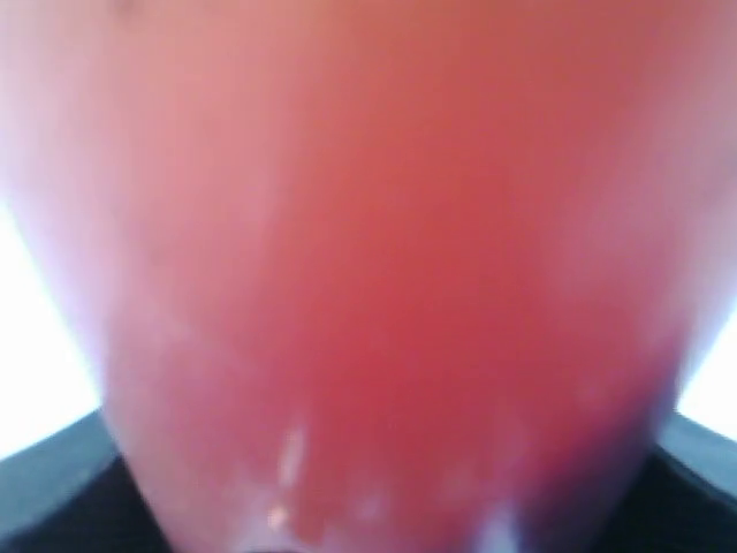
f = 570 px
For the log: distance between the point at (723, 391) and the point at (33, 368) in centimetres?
33.5
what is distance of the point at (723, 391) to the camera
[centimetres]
27.0
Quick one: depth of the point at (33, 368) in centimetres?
28.6
